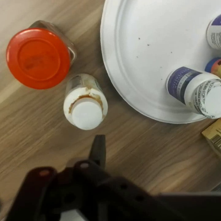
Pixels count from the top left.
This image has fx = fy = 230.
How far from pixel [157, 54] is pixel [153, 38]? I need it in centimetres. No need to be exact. Around 2cm.
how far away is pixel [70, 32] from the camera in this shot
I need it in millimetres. Around 260mm.
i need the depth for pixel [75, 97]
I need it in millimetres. Around 207mm.
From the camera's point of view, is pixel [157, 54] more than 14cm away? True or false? True.
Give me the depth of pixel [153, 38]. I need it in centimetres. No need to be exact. Around 27cm.
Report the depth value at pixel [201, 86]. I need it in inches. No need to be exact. Around 9in.
